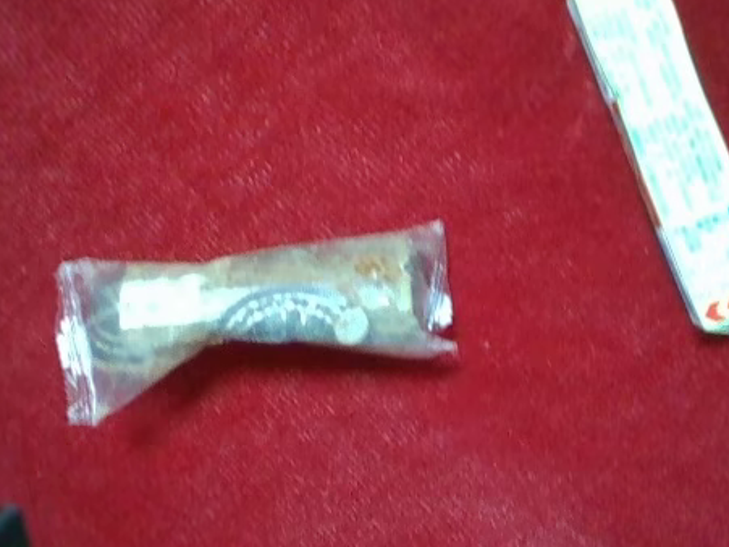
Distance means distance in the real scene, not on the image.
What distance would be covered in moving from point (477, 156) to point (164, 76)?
4.49 inches

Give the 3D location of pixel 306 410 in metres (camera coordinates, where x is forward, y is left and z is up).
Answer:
(0.363, 0.022, -0.051)

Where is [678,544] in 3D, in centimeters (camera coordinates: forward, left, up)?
(36.4, -11.7, -10.1)

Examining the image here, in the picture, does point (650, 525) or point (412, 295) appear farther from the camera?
point (650, 525)

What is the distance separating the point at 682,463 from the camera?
36.1 cm

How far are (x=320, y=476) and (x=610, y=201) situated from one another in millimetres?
146

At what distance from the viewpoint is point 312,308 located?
319 millimetres

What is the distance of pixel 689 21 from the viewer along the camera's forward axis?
0.346 meters

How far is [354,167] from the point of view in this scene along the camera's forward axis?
35.3cm

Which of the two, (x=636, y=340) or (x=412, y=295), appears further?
(x=636, y=340)

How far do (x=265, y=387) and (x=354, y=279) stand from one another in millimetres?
64

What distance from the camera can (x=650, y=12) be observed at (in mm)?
330

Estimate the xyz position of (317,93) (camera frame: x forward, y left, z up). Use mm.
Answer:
(351, 16, 64)

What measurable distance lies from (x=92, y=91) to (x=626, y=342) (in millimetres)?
211

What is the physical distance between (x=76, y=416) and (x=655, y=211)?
20.7cm

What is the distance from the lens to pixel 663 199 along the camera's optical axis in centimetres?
33.6

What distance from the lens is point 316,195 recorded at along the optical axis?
13.96 inches

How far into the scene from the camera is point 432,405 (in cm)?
36.1

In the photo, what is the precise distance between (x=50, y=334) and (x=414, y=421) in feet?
0.449

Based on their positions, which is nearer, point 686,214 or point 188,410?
point 686,214

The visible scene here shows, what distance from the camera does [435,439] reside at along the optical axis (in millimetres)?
362
